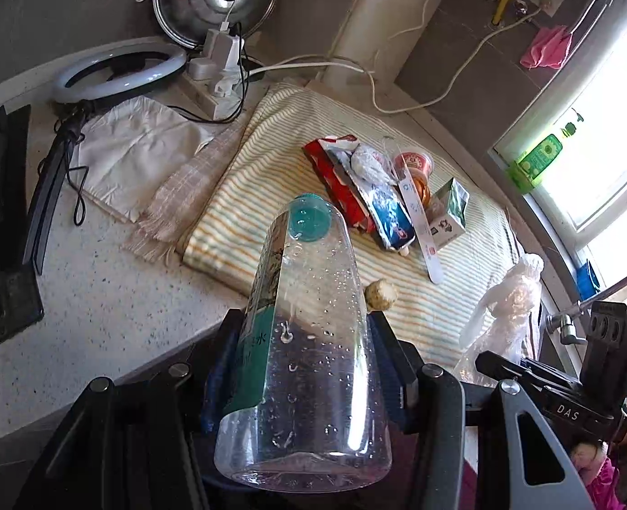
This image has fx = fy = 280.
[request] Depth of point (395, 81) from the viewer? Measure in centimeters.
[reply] Roughly 66.9 centimeters.
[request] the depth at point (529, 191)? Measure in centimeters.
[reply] Point (529, 191) sits about 56.7 centimeters away.
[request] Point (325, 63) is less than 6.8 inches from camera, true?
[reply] No.
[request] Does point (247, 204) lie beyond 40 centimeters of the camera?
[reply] No.
